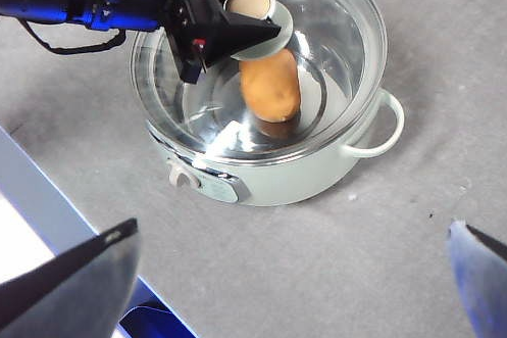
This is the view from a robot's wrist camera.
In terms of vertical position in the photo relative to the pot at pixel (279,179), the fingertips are further down.
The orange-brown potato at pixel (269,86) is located 336 millimeters from the end effector's fingertips.
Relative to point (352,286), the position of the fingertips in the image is higher.
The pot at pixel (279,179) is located 288 millimeters from the end effector's fingertips.
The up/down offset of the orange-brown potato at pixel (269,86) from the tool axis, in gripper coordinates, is 42 millimeters down.
